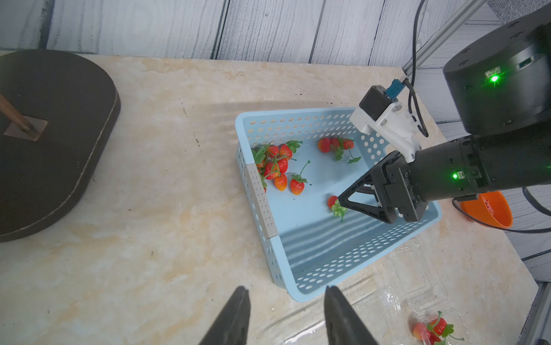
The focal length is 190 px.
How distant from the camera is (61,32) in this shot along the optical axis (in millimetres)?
265

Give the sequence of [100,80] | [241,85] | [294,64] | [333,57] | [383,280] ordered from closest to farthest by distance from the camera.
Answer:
1. [100,80]
2. [383,280]
3. [241,85]
4. [294,64]
5. [333,57]

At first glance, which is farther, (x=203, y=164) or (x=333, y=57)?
(x=333, y=57)

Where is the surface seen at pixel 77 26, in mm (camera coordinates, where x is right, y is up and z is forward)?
(-259, 178, 266)

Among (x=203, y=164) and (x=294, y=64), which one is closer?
(x=203, y=164)

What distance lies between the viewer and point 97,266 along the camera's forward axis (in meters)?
0.201

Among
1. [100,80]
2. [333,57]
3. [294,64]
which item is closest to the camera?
[100,80]

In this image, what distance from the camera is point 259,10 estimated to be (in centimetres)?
34.8

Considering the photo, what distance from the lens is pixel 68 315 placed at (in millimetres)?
180

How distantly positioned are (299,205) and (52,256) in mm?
281

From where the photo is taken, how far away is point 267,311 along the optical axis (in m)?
0.238

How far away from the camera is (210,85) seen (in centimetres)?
34.3

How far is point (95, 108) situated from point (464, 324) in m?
0.668

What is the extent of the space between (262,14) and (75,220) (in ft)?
1.277

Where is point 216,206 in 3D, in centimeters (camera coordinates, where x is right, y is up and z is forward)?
(-8.0, -4.4, 26.7)

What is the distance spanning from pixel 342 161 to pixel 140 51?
38.2cm

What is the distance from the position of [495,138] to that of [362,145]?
244 millimetres

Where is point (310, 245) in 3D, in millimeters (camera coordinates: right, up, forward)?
(53, -103, 289)

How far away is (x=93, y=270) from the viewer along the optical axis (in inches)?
7.81

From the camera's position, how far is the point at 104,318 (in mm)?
188

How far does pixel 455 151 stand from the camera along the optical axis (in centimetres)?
17.6

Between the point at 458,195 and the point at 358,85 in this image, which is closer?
the point at 458,195

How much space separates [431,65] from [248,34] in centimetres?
61.8
